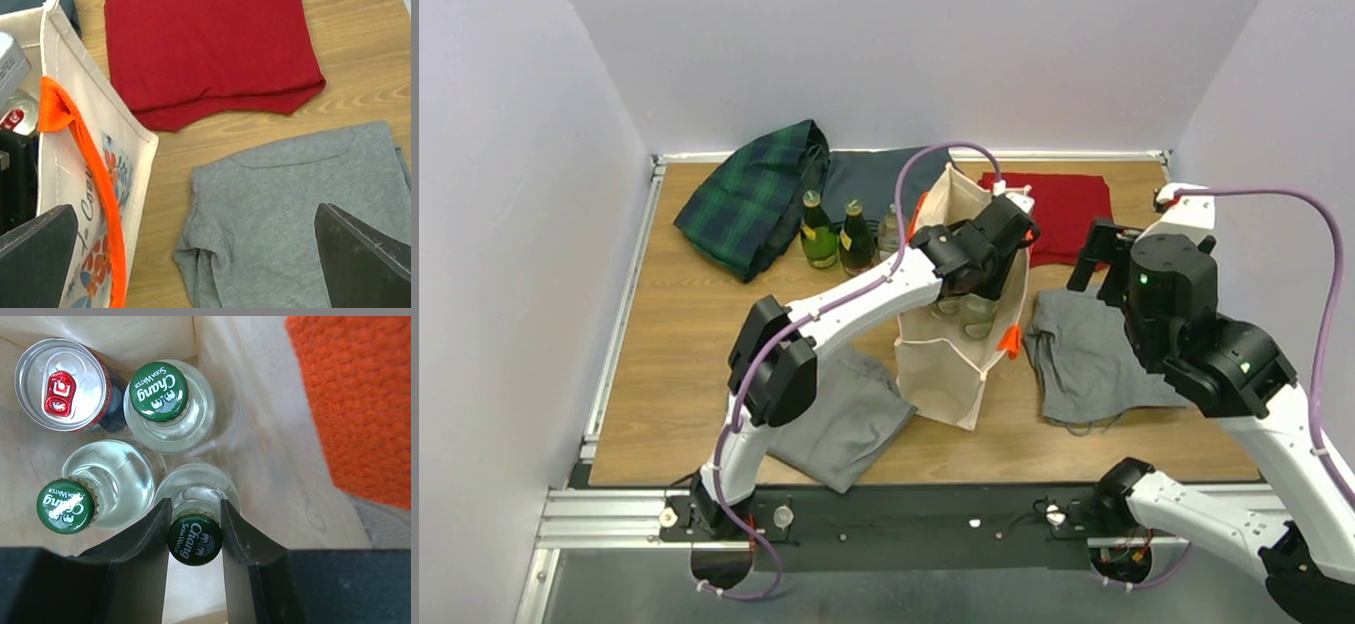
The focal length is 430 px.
<question>Give me the range from the camera to the folded red cloth near [207, 32].</question>
<answer>The folded red cloth near [207, 32] sits about 0.571 m away.</answer>
<question>what is distance of the grey shirt near [304, 256] to the camera</question>
<answer>About 0.430 m from the camera.</answer>
<question>0.2 m — is the surface at [94, 68] closer than that to the camera?</question>
<answer>nope</answer>
